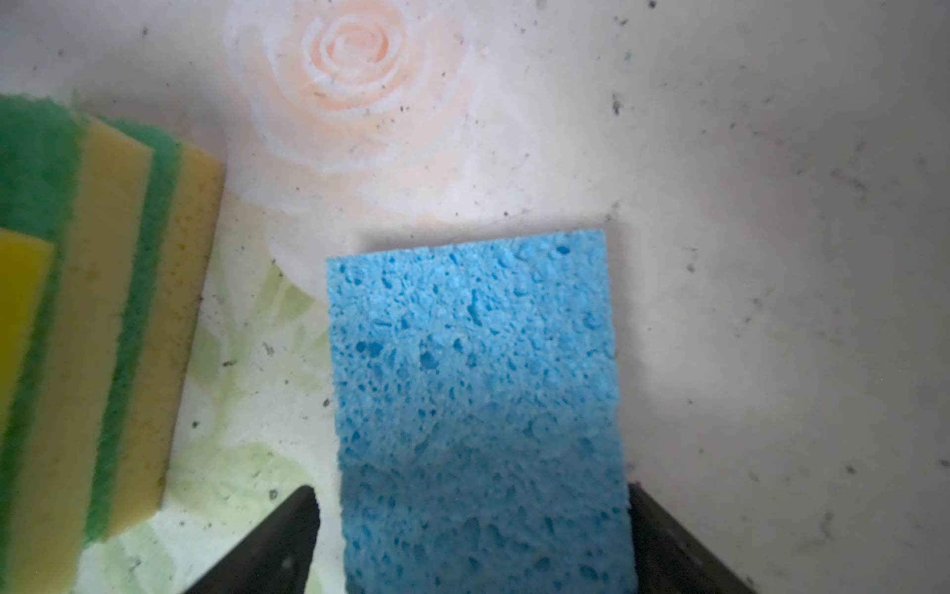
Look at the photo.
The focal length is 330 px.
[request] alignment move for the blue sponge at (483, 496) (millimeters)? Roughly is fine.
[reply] Right 5 millimetres, up 13 millimetres
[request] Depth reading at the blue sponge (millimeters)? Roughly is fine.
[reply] 82 millimetres
